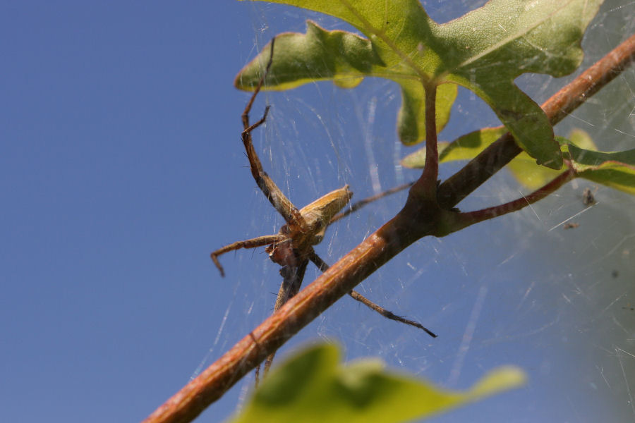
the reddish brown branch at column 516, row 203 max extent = 1.7 cm
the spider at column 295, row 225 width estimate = 2.9 cm
